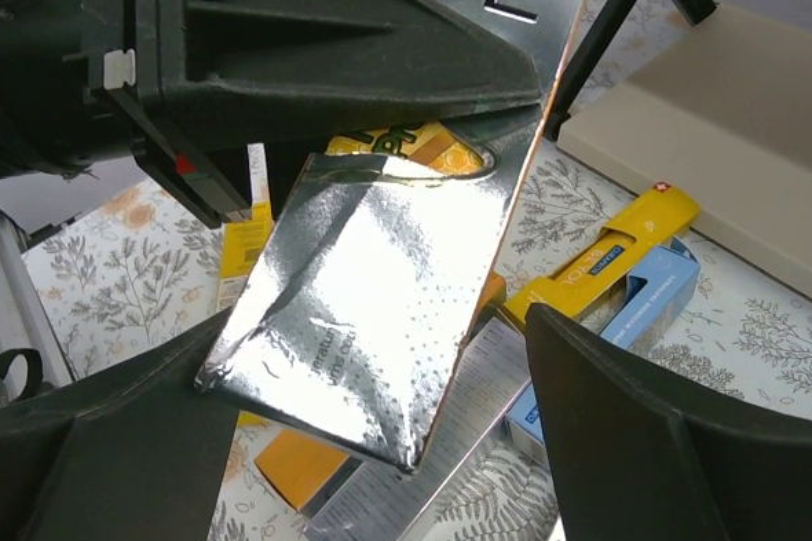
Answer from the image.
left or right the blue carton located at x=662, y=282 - Right.
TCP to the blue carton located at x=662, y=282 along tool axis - 12.1cm.
